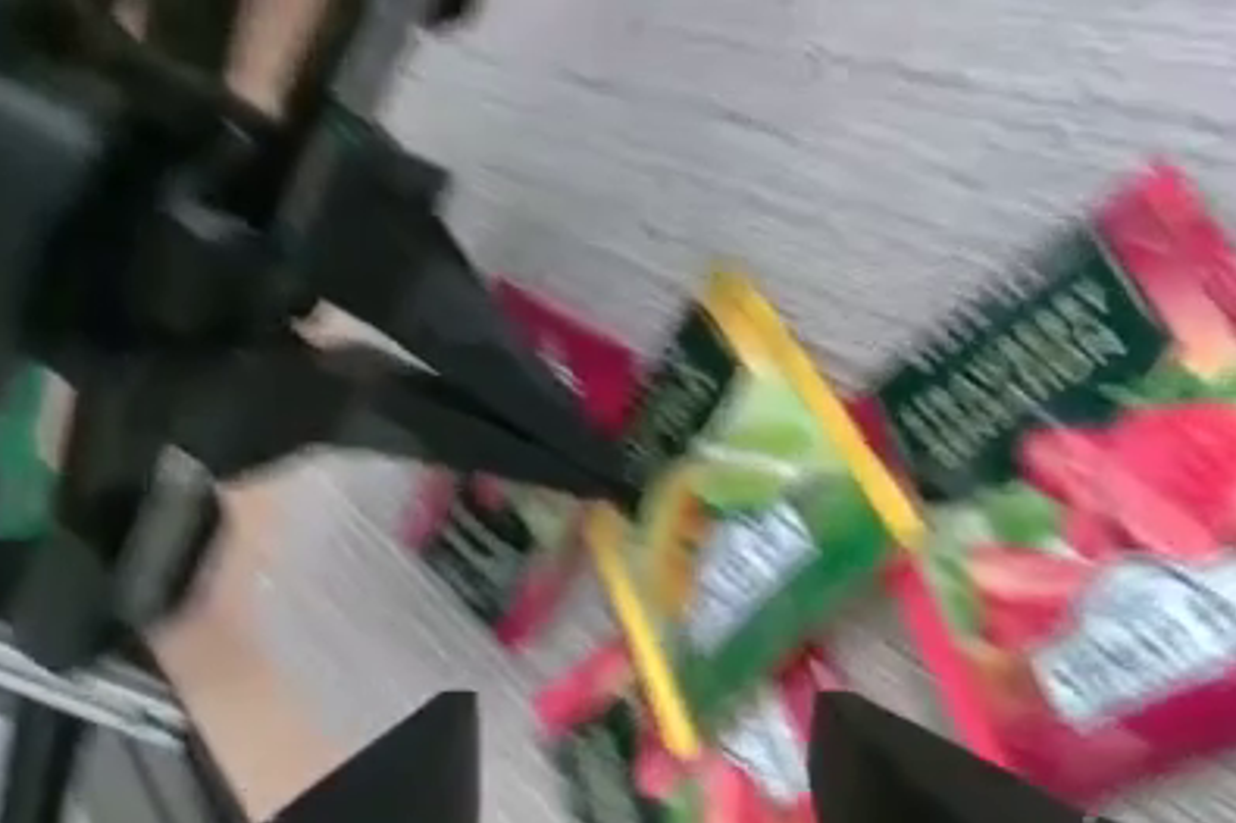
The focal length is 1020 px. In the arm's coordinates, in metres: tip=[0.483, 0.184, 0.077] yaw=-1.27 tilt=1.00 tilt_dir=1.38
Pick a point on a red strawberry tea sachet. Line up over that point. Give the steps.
Red strawberry tea sachet: pixel (1190, 580)
Where the gripper would land: (1023, 693)
Offset right in the image: about 0.023 m
Offset up in the image: about 0.017 m
Image right, in the arm's axes = (cos(yaw), sin(yaw)) = (cos(-1.27), sin(-1.27)) = (0.296, -0.955)
Image up, in the arm's axes = (-sin(yaw), cos(yaw)) = (0.955, 0.296)
Move = offset right * image right + offset up * image up = 0.023 * (0.296, -0.955) + 0.017 * (0.955, 0.296) = (0.023, -0.017) m
New position = tip + move = (0.483, 0.184) + (0.023, -0.017) = (0.506, 0.167) m
Distance to move = sqrt(0.023^2 + (-0.017)^2) = 0.029 m
Lined up to begin with (within 0.02 m)? 0.029 >= 0.02, so no
